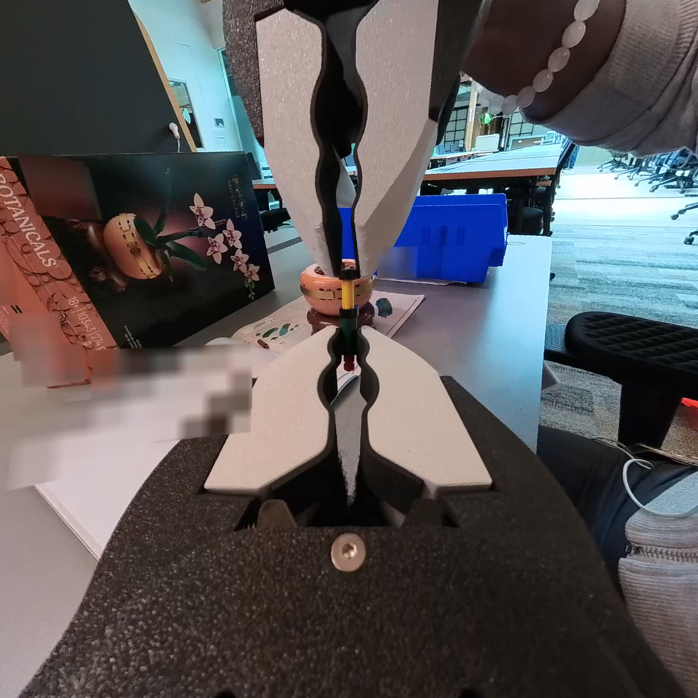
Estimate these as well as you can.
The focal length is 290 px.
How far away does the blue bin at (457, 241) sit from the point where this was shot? 40.0 centimetres
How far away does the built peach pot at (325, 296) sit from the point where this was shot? 29.3 centimetres
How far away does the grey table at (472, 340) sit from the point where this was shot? 31.1 centimetres
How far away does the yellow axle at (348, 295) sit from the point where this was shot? 12.3 centimetres
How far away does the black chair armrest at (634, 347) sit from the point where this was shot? 34.2 centimetres
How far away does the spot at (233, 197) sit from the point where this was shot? 37.9 centimetres
